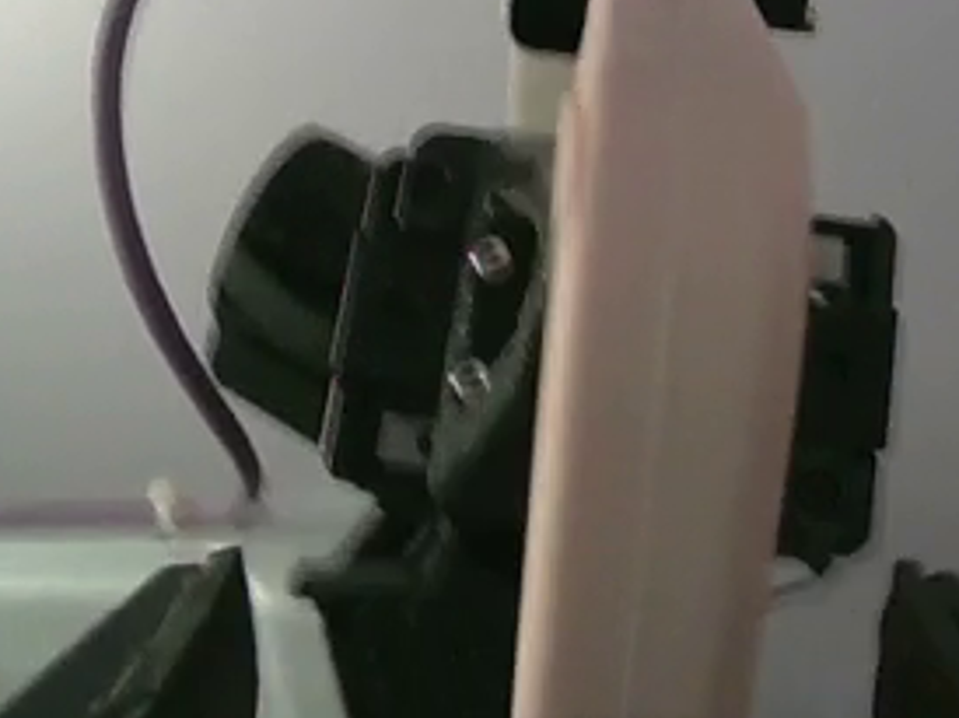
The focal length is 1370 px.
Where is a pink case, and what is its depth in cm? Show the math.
Position in the image: (684, 141)
Edge pixels: (537, 439), (785, 459)
Apparent span = √((785 - 537)² + (459 - 439)²) = 249 px
Actual span ≈ 1.5 cm
Distance from the camera = focal length × actual span / apparent span = 1370 × 1.5 / 249 = 8.3 cm
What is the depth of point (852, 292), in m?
0.262
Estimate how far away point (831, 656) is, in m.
0.712
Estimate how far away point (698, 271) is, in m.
0.077
